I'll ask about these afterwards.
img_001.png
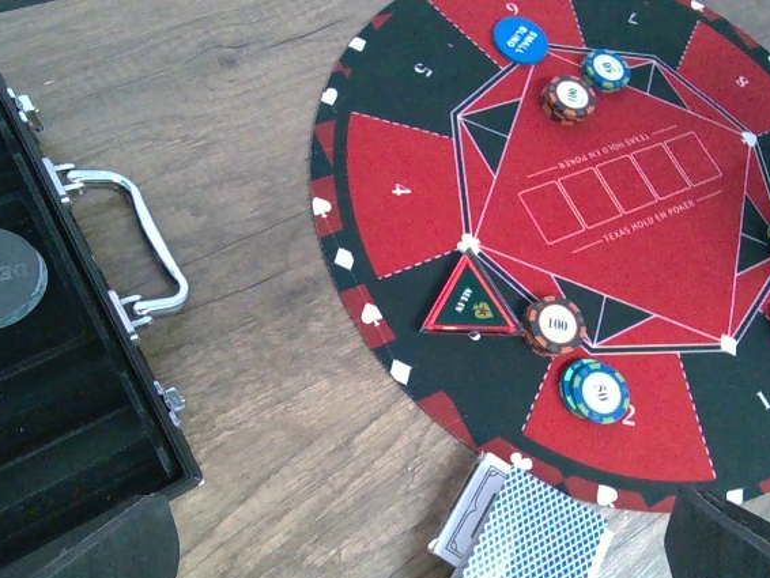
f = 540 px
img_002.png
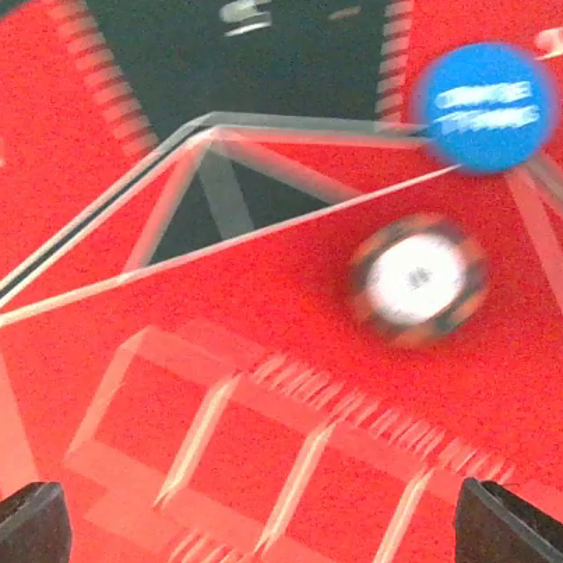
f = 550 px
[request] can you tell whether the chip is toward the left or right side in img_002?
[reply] right
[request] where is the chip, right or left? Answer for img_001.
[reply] right
